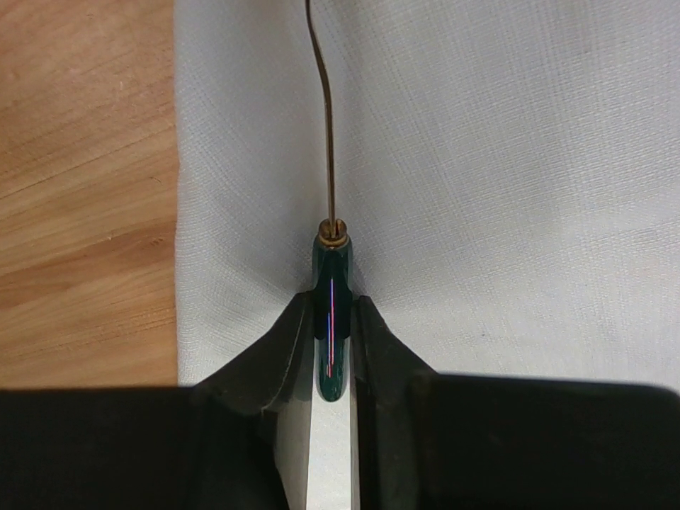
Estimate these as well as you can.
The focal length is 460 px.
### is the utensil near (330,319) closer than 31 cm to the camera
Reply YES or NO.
YES

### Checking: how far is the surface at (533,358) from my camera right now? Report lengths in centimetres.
17.7 cm

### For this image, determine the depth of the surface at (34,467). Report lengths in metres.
0.030 m

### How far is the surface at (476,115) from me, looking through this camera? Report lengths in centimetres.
10.7 cm

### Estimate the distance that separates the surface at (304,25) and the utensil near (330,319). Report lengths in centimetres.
8.2 cm

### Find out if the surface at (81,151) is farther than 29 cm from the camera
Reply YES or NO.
NO

